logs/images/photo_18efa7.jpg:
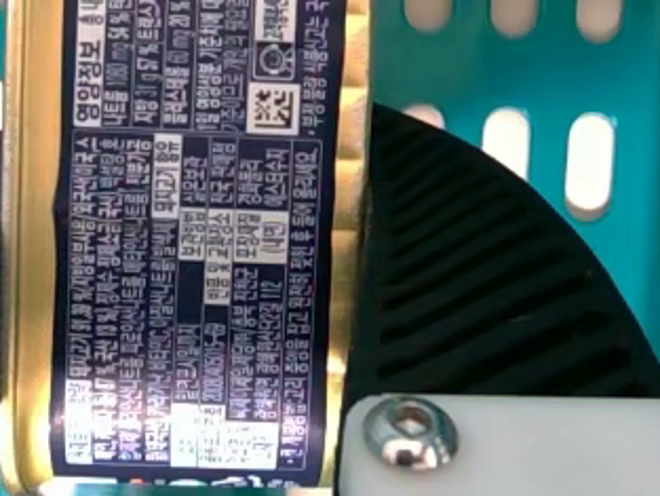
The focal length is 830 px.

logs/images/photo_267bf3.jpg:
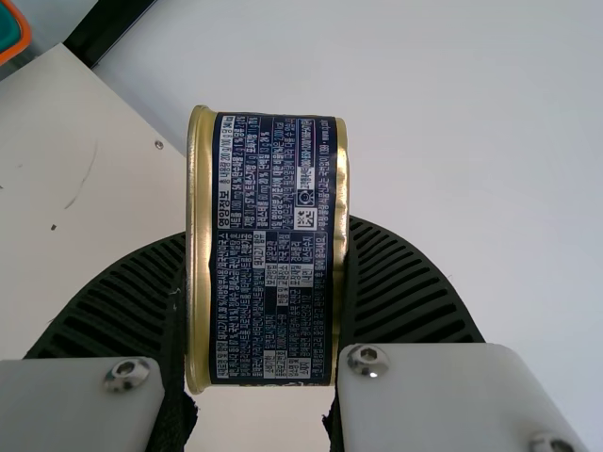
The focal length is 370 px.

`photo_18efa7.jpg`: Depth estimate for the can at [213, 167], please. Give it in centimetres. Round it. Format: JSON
{"answer_cm": 11}

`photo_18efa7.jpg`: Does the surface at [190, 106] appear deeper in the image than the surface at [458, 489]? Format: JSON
{"answer": true}

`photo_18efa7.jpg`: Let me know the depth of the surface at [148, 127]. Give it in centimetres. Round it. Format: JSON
{"answer_cm": 10}

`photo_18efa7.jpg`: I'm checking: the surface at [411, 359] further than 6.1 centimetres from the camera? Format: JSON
{"answer": true}

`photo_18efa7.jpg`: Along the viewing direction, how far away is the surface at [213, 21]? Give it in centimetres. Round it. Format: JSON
{"answer_cm": 10}

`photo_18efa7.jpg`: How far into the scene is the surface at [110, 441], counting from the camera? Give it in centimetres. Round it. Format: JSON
{"answer_cm": 11}

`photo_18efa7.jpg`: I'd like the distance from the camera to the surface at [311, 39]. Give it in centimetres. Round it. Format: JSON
{"answer_cm": 11}

